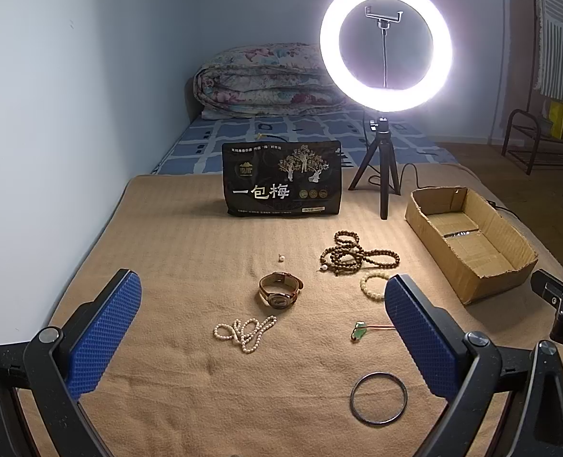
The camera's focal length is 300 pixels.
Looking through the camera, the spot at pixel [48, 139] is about 36.5 cm away.
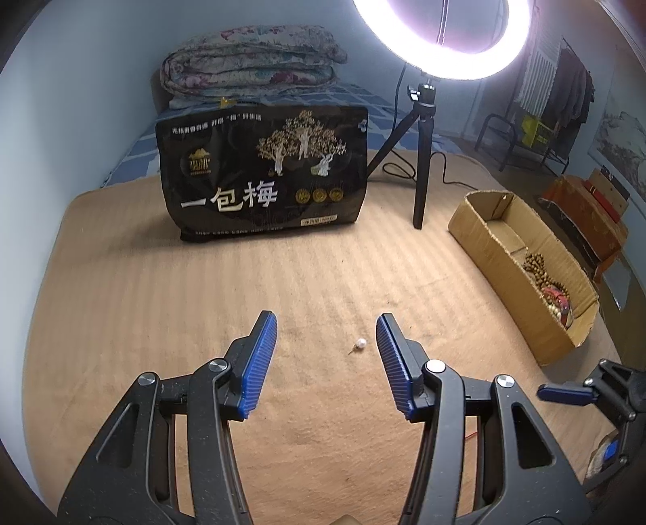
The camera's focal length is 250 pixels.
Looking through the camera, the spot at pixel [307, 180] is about 27.3 cm away.
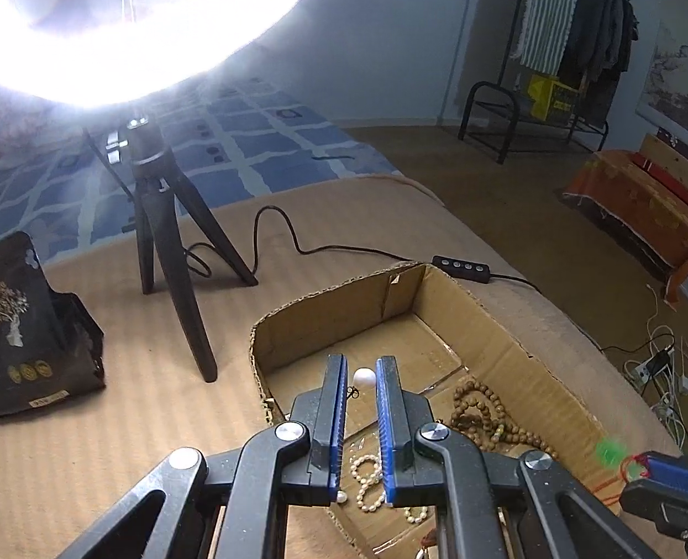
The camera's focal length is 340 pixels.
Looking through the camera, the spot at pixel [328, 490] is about 6.6 cm away.
